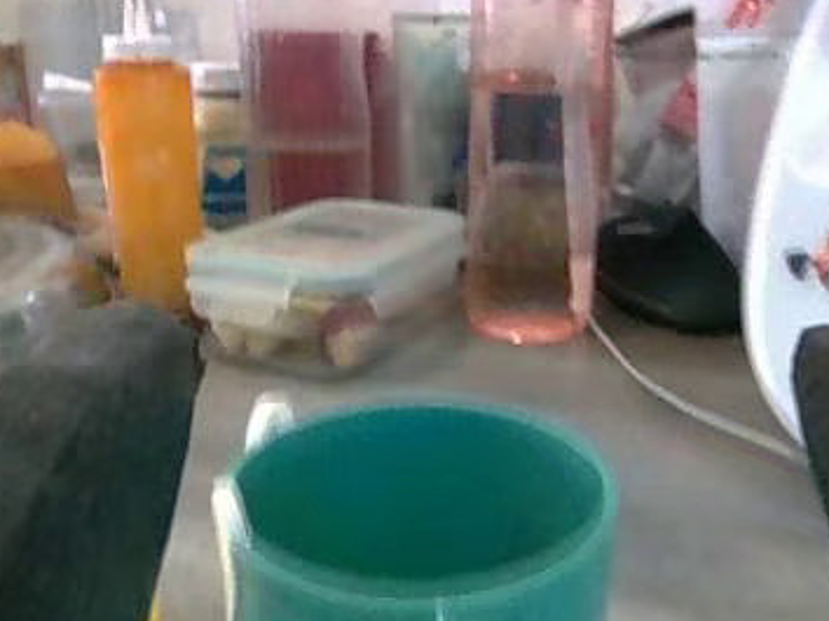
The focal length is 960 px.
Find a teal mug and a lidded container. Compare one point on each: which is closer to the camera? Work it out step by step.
Teal mug: at (418, 619), depth ≈ 15.9 cm
Lidded container: at (314, 270), depth ≈ 47.1 cm
Depths: 15.9 < 47.1
Closer: teal mug
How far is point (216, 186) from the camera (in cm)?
65.7
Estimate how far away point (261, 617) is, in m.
0.172
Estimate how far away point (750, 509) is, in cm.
36.8
